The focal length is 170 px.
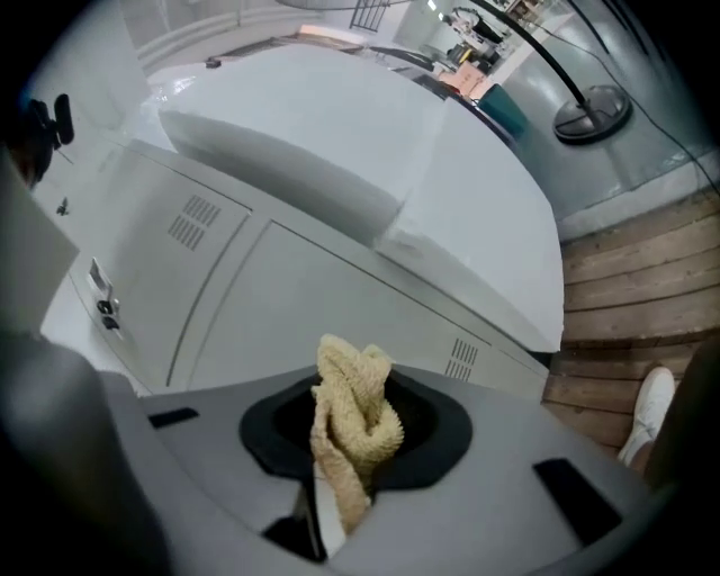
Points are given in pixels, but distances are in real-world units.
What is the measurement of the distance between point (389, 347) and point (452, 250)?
14.2 cm

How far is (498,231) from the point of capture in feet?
0.68

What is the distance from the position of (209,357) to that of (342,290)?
18.3 centimetres

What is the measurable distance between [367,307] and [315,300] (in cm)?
6.5

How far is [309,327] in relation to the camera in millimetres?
192

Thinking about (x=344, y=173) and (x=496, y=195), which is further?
(x=496, y=195)

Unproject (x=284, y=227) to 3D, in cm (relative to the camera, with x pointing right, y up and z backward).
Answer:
(-9.8, 7.0, -20.1)

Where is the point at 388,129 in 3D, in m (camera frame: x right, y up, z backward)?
(0.043, 0.236, -0.208)

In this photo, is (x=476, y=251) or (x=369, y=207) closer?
(x=476, y=251)

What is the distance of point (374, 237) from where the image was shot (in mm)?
256

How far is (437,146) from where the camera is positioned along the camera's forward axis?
202 millimetres

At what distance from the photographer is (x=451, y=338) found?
0.24 meters

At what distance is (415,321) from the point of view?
0.23 meters

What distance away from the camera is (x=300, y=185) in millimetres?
212

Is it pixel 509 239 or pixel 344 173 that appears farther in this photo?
pixel 509 239

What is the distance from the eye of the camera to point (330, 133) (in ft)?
0.58

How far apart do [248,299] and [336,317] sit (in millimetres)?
108
